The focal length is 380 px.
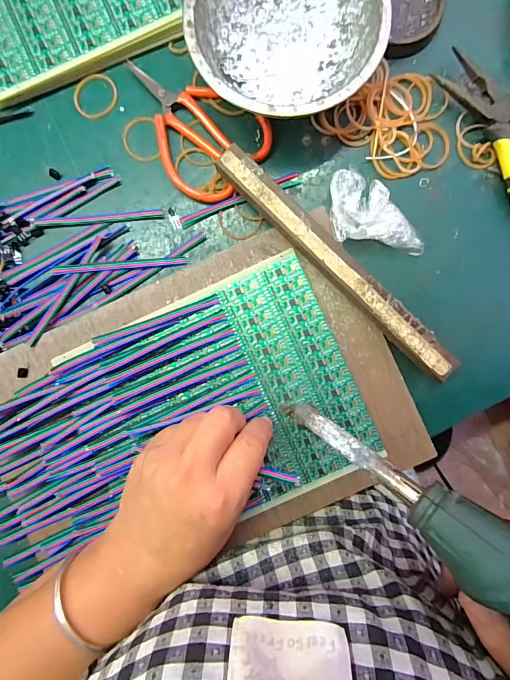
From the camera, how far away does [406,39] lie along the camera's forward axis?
0.916 ft

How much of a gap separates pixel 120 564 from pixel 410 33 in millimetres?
407

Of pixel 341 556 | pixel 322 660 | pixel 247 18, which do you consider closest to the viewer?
pixel 322 660

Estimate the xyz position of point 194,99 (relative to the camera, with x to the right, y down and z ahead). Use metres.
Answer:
(-0.045, -0.178, 0.284)

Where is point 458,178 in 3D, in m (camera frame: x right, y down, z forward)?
(0.151, -0.120, 0.285)

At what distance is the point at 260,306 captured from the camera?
0.278 metres

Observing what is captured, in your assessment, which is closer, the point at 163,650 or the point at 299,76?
the point at 163,650

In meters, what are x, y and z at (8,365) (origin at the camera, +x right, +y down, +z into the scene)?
(-0.179, 0.018, 0.280)

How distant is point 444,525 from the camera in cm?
18.7

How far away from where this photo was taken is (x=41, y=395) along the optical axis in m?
0.268

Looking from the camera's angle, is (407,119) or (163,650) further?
(407,119)

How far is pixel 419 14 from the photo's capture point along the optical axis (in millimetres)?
279

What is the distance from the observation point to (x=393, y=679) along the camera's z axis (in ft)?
0.584

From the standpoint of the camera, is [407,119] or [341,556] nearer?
[341,556]

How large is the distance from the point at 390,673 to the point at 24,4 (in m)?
0.466

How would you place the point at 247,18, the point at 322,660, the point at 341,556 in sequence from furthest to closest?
1. the point at 247,18
2. the point at 341,556
3. the point at 322,660

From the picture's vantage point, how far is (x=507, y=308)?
11.47 inches

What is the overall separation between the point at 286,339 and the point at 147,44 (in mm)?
239

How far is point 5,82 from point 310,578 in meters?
0.401

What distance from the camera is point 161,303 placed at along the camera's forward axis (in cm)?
28.0

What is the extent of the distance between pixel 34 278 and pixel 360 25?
29.0 centimetres

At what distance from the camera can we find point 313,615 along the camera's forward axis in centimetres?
20.4

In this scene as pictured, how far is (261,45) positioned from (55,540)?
1.268ft
